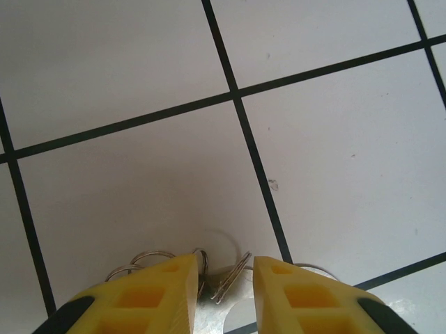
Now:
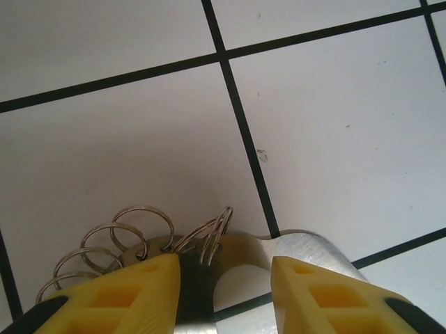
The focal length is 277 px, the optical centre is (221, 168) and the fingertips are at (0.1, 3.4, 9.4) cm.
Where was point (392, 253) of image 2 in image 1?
[399, 275]
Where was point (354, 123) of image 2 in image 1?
[359, 152]
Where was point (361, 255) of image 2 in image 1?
[368, 277]
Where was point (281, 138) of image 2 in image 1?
[291, 168]
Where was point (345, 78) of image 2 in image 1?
[350, 111]
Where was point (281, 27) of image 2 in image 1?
[288, 66]
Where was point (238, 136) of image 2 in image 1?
[251, 169]
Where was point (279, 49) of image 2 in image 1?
[288, 85]
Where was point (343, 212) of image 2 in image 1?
[351, 237]
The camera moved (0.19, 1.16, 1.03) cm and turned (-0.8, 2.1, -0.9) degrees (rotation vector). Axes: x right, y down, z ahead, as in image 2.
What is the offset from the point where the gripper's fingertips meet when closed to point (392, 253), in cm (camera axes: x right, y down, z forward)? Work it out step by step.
Same point in image 1: (399, 275)
Lens distortion: small
With the camera's turn undone = (399, 275) rotated by (0.8, -2.1, 0.9) degrees = (382, 271)
Shift in y = 271 - 253 = 18 px
Pixels from centre = 271 - 168 = 103 px
Depth = (focal length * move down - pixels from centre * move ahead) / shift = (277 * 1.16 - 103 * 1.03) / 18 = (321.32 - 106.09) / 18 = 215.23 / 18 = 12.0 cm
Right of the camera ~ 7.6 cm
Down from the camera ~ 3.7 cm
From the fingertips = (right, down, depth) - fingertips = (7.6, 3.7, 12.0) - (0.1, 3.4, 9.4) = (7.5, 0.3, 2.6) cm
Would closing now pinch that exact spot? no
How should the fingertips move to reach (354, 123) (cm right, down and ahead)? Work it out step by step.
Same point in image 1: (359, 152)
Lens distortion: small
With the camera's turn undone = (359, 152) rotated by (0.8, -2.1, 0.9) degrees = (347, 150)
Shift in y = 150 - 123 = 27 px
Pixels from centre = 150 - 168 = -18 px
Depth = (focal length * move down - pixels from centre * move ahead) / shift = (277 * 1.16 - (-18) * 1.03) / 27 = (321.32 - (-18.54)) / 27 = 339.86 / 27 = 12.6 cm
Right of the camera = (x - centre x) * depth / focal length = (354 - 221) * 12.6 / 277 = 6.0 cm
Down from the camera = (y - centre y) * depth / focal length = (123 - 168) * 12.6 / 277 = -2.0 cm
From the fingertips = (right, down, depth) - fingertips = (6.0, -2.0, 12.6) - (0.1, 3.4, 9.4) = (5.9, -5.4, 3.2) cm
Would closing now pinch that exact spot? no
